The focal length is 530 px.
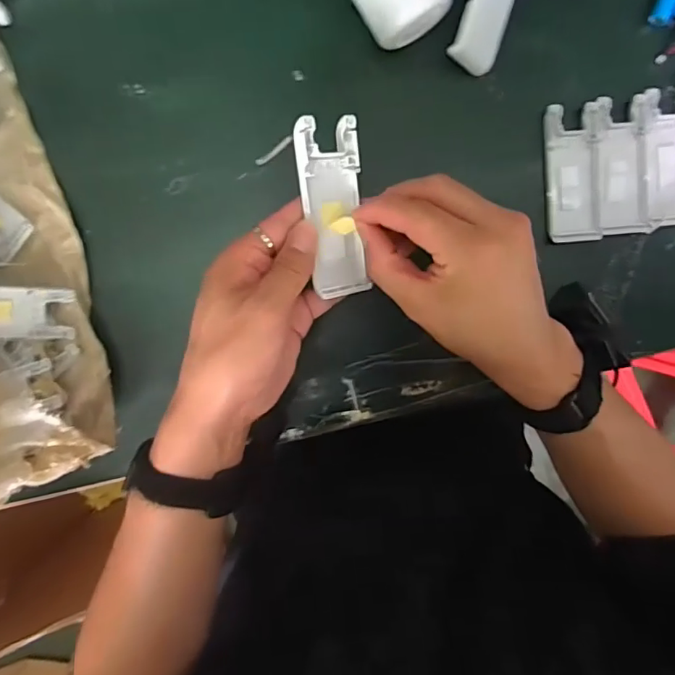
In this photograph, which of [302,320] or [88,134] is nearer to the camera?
[302,320]

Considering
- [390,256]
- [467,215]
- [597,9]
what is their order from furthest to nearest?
[597,9]
[390,256]
[467,215]

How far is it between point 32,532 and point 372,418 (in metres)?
0.825

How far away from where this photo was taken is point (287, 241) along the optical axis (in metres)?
0.316

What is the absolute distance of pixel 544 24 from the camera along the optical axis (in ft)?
1.329

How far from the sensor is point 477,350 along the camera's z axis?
0.312 metres

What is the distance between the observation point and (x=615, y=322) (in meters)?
0.440

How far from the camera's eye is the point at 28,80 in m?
0.416

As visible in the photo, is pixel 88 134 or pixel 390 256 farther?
pixel 88 134

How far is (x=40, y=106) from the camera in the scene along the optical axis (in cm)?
41.9

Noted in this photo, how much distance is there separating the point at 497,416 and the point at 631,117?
0.260 meters

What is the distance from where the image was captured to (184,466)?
0.310m

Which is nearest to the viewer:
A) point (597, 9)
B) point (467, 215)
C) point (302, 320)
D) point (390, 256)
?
point (467, 215)

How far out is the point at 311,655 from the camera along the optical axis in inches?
12.90

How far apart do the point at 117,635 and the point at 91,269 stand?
269mm

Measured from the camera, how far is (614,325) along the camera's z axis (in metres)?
0.440

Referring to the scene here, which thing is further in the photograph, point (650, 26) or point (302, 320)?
point (650, 26)

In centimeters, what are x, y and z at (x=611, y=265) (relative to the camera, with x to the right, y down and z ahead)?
(22.7, -6.0, 43.4)

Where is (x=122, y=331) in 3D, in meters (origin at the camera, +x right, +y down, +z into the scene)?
(-0.181, -0.005, 0.459)

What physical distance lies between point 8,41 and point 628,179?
0.491 metres

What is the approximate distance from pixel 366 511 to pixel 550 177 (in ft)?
0.994

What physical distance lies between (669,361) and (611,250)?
652mm

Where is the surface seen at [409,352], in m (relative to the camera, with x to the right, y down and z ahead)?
(0.062, 0.013, 0.452)
